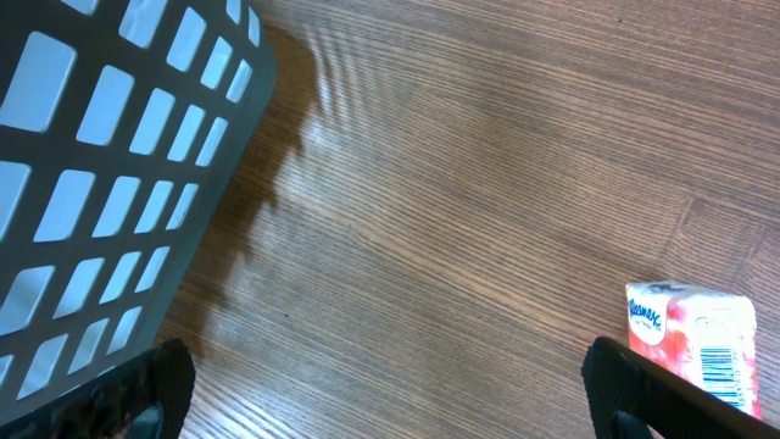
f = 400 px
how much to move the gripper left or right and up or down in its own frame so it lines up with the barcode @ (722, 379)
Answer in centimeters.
13.5 centimeters to the right, 5.6 centimeters down
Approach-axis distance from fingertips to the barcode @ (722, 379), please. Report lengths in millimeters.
44 millimeters
